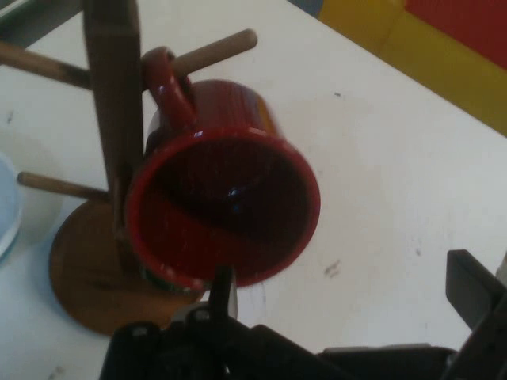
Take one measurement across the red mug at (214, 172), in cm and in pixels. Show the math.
True span ≈ 9.3 cm
Edge pixels: (143, 164), (317, 184)
Span in pixels = √((317 − 143)² + (184 − 164)²) = 175 px
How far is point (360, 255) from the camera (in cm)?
52.1
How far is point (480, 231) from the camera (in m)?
0.565
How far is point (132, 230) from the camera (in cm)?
25.1
